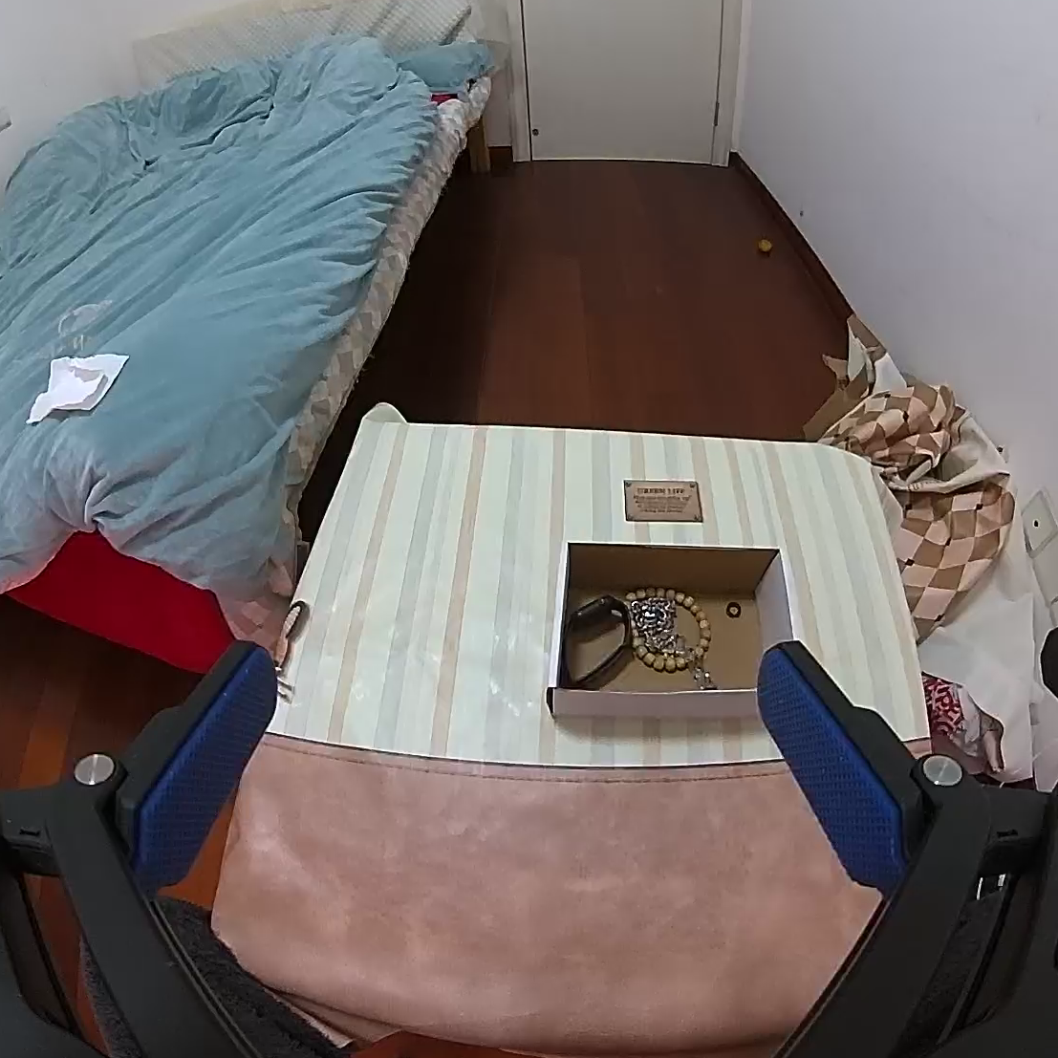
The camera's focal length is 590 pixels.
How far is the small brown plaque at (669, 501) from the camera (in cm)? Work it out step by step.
Real span ≈ 7.6 cm
Endpoints: (624, 501), (700, 501)
Apparent span = 700 - 624 = 76 px
Depth = focal length * real span / apparent span = 590 * 7.6 / 76 = 59.0 cm
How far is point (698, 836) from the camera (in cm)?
35.7
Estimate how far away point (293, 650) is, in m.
0.47
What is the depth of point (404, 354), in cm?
143.5
